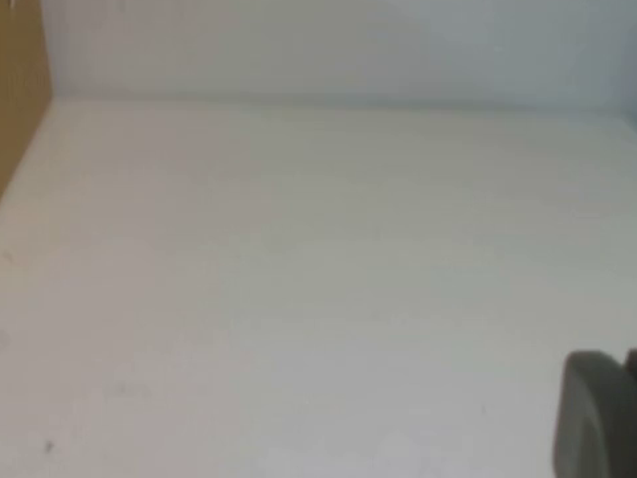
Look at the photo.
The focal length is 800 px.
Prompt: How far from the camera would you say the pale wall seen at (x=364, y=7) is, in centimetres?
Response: 71.7

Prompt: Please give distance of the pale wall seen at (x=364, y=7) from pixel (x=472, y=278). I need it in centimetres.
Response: 34.2

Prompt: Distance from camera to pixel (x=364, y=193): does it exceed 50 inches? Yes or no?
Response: no

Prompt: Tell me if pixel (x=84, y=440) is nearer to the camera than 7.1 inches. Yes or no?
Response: no

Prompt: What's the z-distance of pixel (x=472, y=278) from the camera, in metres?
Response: 0.469

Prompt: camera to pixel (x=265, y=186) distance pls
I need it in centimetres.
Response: 58.0

